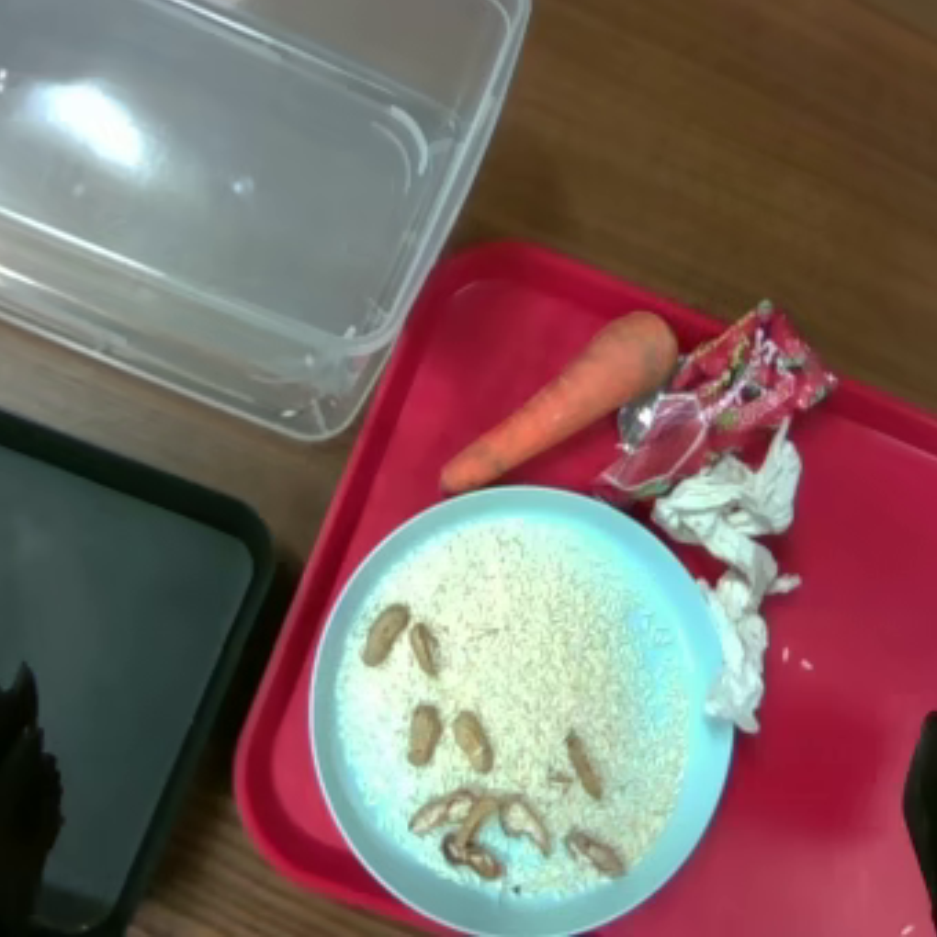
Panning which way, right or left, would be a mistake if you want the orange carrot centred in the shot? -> left
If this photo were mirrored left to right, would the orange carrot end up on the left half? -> yes
